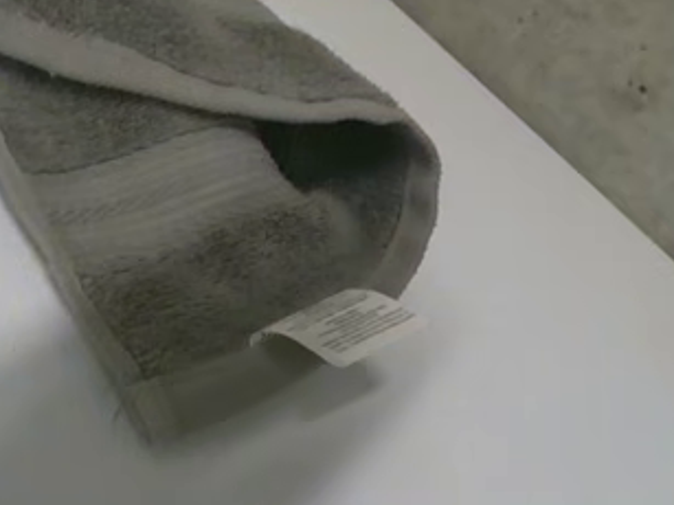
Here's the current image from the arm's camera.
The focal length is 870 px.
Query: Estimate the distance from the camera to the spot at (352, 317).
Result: 295 mm
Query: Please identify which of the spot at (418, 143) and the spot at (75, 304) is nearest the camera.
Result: the spot at (75, 304)
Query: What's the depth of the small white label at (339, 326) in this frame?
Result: 289 mm
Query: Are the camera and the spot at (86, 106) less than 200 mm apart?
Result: no
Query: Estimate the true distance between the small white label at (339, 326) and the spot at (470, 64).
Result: 424 mm
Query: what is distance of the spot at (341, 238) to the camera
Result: 326 mm
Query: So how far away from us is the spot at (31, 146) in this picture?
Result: 286 mm
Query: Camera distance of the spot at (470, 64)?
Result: 663 mm
